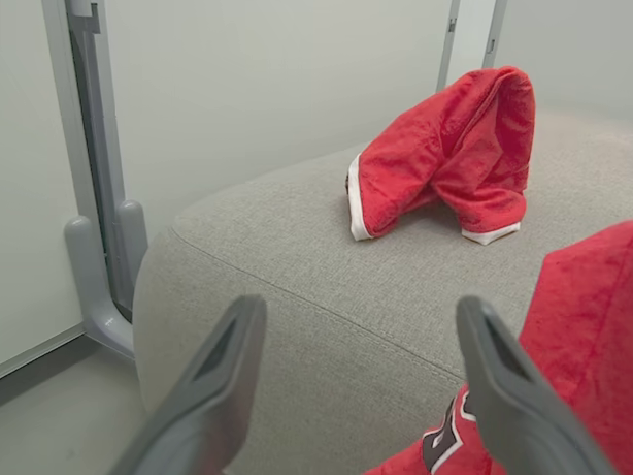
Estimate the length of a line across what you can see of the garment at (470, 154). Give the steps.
Real size ≈ 15.1 cm
Edge pixels: (363, 151), (529, 156)
Apparent size = √((529 - 363)² + (156 - 151)²) = 166 px
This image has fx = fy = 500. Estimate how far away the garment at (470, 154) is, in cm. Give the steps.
Depth = focal length × real size / apparent size = 500 × 15.1 / 166 = 45.5 cm
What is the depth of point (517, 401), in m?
0.073
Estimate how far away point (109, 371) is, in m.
0.767
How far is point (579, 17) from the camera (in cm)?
126.2
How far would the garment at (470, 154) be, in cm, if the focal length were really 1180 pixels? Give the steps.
Depth = focal length × real size / apparent size = 1180 × 15.1 / 166 = 107.3 cm
